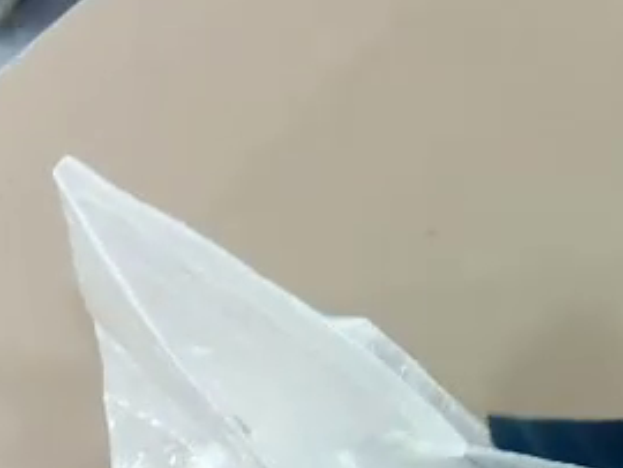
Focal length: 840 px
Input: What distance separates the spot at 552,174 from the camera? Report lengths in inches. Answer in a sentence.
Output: The z-distance from the camera to the spot at 552,174 is 16.4 in.
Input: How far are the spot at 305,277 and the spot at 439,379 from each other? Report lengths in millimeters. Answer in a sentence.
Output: The straight-line distance between the spot at 305,277 and the spot at 439,379 is 80 mm.
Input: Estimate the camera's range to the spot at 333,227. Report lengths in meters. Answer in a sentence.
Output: The range from the camera to the spot at 333,227 is 0.399 m.
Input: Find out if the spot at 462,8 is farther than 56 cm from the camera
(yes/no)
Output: no
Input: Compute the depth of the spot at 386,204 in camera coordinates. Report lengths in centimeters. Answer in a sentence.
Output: The z-distance from the camera to the spot at 386,204 is 40.4 cm.
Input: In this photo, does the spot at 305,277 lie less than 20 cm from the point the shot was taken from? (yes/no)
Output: no
